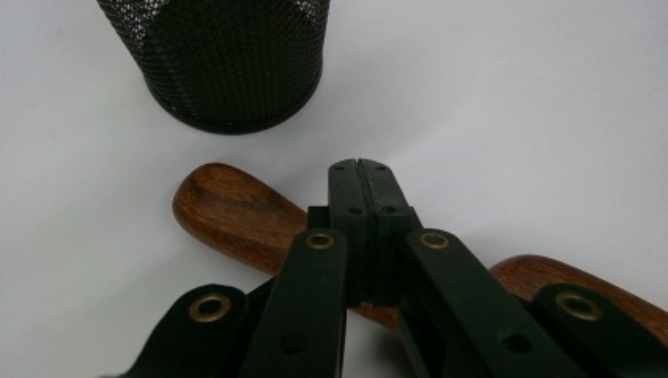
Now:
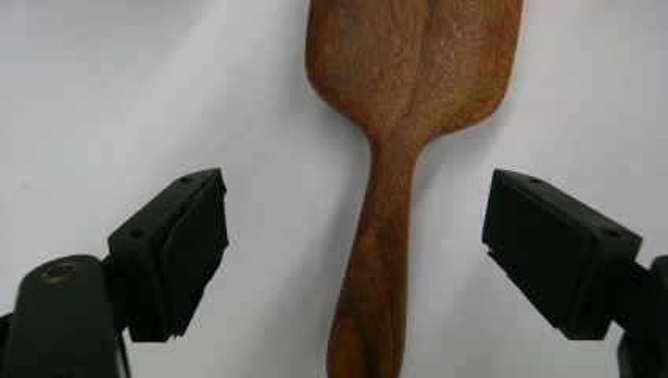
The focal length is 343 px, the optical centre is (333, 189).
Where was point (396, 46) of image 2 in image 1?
out of view
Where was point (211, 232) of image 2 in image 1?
on the gripper
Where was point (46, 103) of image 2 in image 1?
[75, 259]
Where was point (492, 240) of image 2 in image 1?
on the gripper
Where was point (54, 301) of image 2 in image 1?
on the gripper
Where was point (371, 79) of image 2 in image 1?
out of view
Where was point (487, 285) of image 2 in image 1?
out of view
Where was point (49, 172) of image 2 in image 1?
[29, 358]
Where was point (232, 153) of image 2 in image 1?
out of view
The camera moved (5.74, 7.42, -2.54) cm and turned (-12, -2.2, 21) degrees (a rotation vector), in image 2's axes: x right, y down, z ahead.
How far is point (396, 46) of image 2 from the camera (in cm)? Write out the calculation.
In image 1: out of view, so can't triangulate
Depth by eye ~ 12.6 cm
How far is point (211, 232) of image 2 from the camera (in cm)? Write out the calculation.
In image 1: it moves with the camera, so can't triangulate
Depth by eye ~ 9.0 cm
